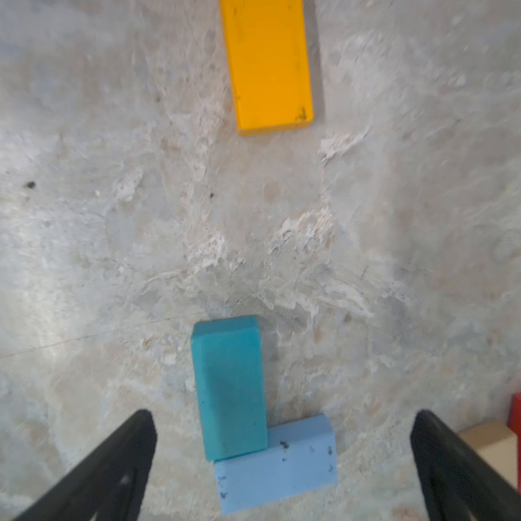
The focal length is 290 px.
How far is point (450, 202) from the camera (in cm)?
14.2
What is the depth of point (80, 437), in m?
0.130
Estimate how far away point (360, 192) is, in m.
0.132
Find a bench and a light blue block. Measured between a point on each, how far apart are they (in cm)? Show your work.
Bench: pixel (69, 226), depth ≈ 11.2 cm
Light blue block: pixel (279, 465), depth ≈ 13.9 cm
Gap across the image ≈ 13.0 cm
Depth gap = 13.9 − 11.2 = 2.7 cm
Total distance = √(gap across the image² + depth gap²) = √(13.0² + 2.7²) = 13.3 cm
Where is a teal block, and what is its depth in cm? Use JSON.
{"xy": [227, 387], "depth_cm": 12.4}
